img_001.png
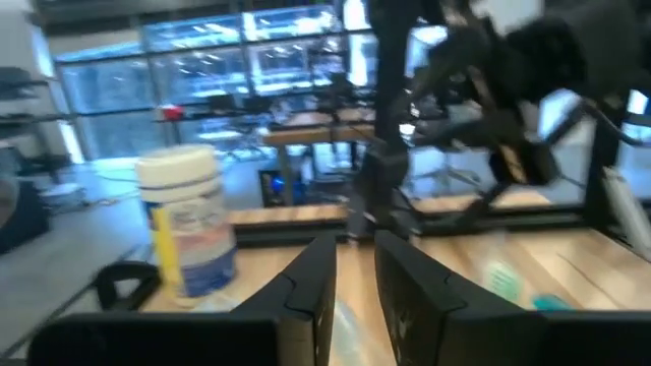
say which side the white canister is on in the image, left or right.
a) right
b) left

b

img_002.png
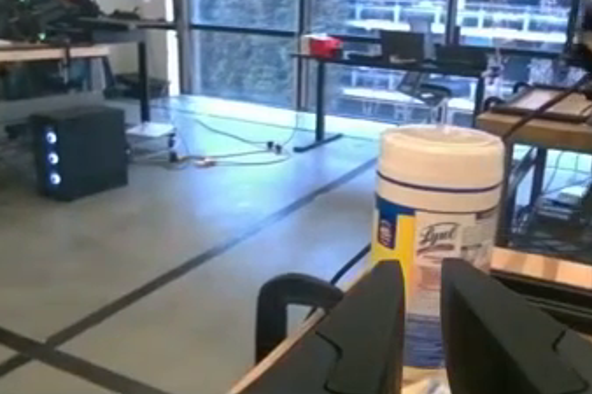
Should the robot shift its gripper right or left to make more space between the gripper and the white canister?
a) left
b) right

a

